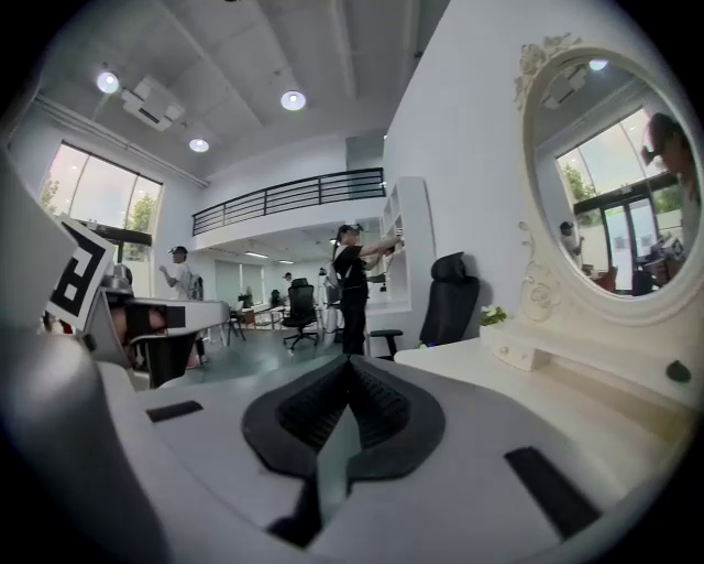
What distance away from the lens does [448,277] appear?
88.5 centimetres

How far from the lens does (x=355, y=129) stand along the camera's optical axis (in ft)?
11.36

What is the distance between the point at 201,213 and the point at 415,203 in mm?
6043

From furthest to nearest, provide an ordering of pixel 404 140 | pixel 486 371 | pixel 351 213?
pixel 351 213 > pixel 404 140 > pixel 486 371

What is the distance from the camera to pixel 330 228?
388.2 centimetres

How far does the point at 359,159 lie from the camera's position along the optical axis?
144.14 inches

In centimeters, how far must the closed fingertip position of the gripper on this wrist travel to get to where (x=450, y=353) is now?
55.7

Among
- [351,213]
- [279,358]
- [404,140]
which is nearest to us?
[404,140]

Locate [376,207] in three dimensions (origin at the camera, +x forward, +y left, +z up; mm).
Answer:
(3406, -560, 1502)

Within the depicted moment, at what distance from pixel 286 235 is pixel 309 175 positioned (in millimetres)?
1612

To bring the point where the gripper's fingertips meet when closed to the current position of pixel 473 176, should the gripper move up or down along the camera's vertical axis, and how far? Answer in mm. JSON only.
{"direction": "up", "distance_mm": 547}

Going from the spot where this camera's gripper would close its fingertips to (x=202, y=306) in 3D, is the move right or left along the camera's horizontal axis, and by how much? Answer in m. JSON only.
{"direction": "left", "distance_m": 0.131}

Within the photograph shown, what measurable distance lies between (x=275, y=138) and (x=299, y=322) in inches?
191.61

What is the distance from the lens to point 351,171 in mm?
3557

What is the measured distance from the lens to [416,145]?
127.4cm

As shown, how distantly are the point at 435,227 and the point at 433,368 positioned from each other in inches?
44.97

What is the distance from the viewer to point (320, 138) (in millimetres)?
3691

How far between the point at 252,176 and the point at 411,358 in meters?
5.46

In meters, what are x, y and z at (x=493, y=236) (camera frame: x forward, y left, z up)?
(0.590, -0.631, 0.180)

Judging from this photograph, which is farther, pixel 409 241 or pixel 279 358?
pixel 279 358

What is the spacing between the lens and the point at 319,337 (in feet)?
9.62

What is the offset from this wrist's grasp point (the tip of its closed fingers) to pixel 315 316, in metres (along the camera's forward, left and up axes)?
(2.670, 0.610, -0.631)

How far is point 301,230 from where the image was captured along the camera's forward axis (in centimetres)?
385.1

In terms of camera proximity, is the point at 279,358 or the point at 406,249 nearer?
the point at 406,249

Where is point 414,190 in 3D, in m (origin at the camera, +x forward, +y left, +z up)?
(1.279, -0.544, 0.748)

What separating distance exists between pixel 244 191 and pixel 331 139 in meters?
2.77

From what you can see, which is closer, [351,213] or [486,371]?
[486,371]
